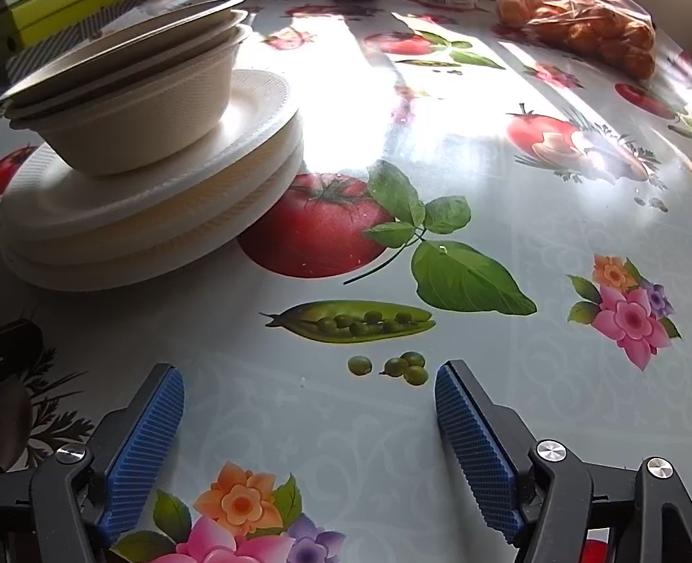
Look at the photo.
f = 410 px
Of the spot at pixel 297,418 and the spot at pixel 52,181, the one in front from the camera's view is the spot at pixel 297,418.
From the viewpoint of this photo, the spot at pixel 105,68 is 113 millimetres away.
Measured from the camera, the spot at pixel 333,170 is 199 millimetres away.
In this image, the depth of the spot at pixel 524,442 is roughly 81 millimetres.
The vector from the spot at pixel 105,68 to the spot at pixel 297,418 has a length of 137 millimetres.
